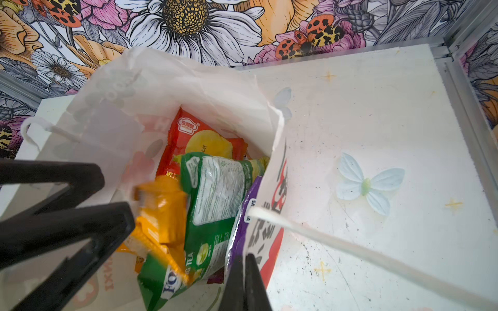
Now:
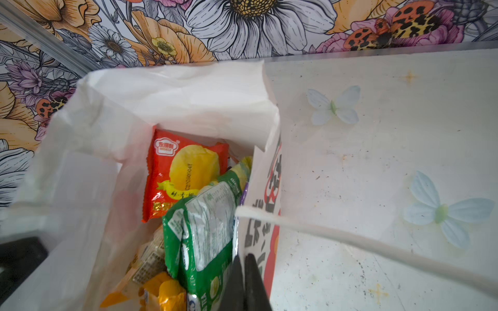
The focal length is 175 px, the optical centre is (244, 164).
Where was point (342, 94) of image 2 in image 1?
[277, 95]
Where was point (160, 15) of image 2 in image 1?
[102, 38]
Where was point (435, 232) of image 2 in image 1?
[363, 204]
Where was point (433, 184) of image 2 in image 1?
[356, 162]
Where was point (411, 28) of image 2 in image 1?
[323, 37]
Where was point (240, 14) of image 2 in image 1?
[178, 33]
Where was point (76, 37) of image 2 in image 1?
[19, 64]
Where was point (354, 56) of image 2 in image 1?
[285, 63]
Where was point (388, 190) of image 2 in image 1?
[322, 173]
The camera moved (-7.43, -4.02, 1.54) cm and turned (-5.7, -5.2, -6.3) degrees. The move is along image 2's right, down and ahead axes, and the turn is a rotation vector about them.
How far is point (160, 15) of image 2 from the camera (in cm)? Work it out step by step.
Same point in image 1: (102, 38)
Lens distortion: small, but non-square pixels can throw off triangulation
Depth ≈ 40.0 cm
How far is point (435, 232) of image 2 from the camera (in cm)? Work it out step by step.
Same point in image 1: (363, 204)
Lens distortion: small
With the camera's turn undone = (363, 204) rotated by (5.7, 5.2, 6.3) degrees = (380, 202)
Disparity in x = 380 - 435 = -55 px
Pixels from centre = 380 - 244 = 136 px
Depth = (focal length * move right - pixels from centre * move ahead) / disparity = (175 * (-7.43) - 136 * 1.54) / (-55) = (-1300.25 - 209.44) / (-55) = -1509.69 / (-55) = 27.4 cm
